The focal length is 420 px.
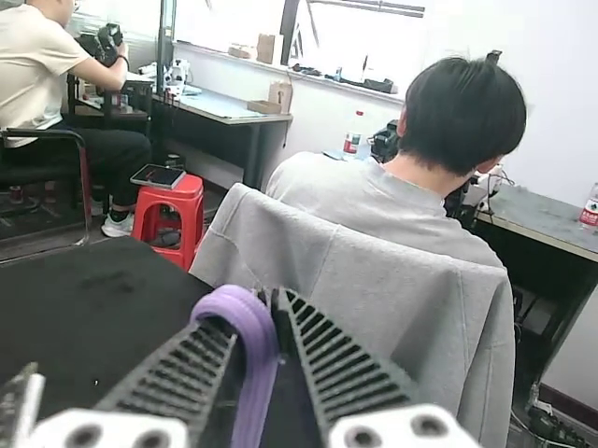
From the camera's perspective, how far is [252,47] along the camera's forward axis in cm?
278.1

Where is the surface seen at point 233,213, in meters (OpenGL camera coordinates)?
(-0.113, 0.013, -0.787)

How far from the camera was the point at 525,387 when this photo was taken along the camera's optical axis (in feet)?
5.978

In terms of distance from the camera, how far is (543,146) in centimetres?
183.5

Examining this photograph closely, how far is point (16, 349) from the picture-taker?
564mm

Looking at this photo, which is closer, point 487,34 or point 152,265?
point 152,265

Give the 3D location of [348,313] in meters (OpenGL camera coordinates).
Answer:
(0.090, -0.154, -0.702)

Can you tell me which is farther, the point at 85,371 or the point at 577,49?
the point at 577,49

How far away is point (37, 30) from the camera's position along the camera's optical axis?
5.384 feet

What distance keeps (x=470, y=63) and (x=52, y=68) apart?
64.84 inches

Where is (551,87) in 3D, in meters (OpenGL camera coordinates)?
(1.089, 0.561, -1.797)

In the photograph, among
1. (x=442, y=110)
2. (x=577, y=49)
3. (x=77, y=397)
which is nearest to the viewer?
(x=77, y=397)

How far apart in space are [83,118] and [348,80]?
144.7 cm

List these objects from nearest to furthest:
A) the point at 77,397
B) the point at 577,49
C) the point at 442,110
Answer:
the point at 77,397 → the point at 442,110 → the point at 577,49

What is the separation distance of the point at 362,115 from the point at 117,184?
1384 millimetres

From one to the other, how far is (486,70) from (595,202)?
48.82 inches

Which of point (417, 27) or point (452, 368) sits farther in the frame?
point (417, 27)

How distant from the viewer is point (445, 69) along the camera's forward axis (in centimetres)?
73.7

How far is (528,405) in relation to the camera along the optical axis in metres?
1.726

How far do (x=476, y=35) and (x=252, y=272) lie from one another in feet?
5.836

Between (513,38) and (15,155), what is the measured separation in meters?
2.200

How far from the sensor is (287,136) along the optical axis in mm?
2788

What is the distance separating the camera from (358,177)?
77.9cm
